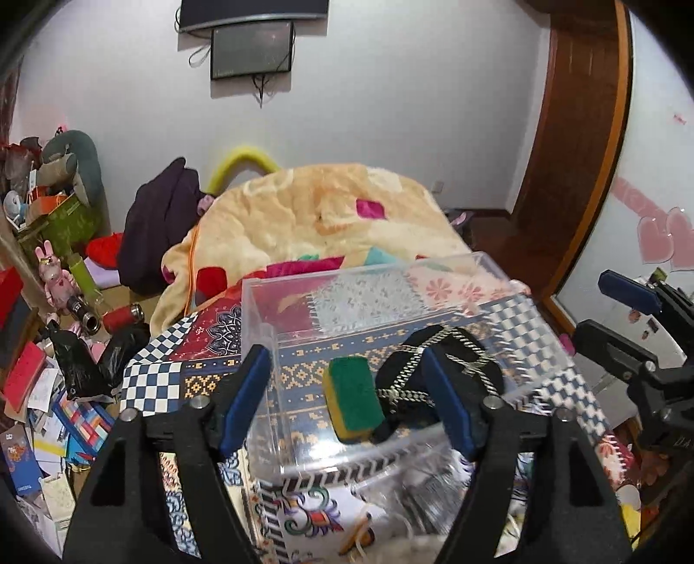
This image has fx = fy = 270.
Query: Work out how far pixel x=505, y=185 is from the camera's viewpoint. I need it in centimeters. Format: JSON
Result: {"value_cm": 193.9}
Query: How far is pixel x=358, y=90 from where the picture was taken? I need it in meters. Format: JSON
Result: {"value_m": 1.186}
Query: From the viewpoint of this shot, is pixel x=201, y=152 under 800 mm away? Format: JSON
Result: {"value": false}
